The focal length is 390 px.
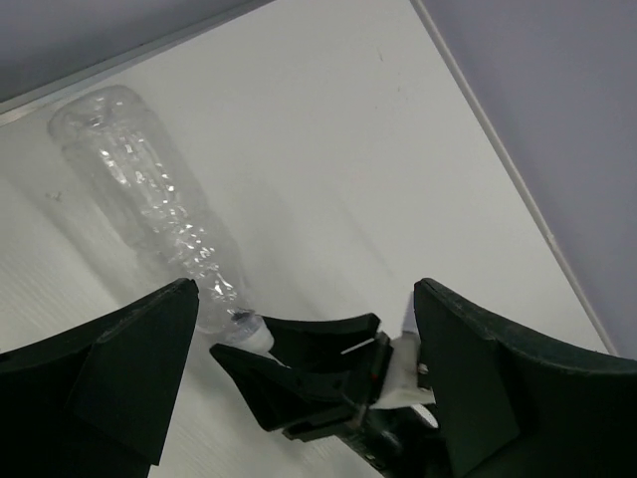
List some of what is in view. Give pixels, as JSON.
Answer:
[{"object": "clear plastic bottle", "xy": [149, 189]}]

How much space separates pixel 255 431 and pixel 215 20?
450 millimetres

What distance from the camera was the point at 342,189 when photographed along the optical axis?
49.8 cm

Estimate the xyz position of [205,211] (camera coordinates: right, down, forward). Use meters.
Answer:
(-0.119, -0.034, 0.400)

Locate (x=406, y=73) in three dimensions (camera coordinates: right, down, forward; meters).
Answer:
(0.130, -0.262, 0.591)

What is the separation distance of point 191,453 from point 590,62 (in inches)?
27.64

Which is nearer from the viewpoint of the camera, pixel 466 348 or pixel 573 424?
pixel 573 424

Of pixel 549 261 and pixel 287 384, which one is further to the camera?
pixel 549 261

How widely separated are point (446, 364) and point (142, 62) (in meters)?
0.41

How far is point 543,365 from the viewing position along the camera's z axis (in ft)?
0.22

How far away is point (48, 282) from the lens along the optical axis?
1.053 ft

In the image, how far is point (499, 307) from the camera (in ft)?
2.10

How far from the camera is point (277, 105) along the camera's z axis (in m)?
0.46

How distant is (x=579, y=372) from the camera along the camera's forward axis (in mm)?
60

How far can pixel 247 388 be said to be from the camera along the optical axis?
0.30 m

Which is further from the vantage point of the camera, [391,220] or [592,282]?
[592,282]

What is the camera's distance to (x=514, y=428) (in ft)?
0.25

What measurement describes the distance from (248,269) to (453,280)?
32.8cm
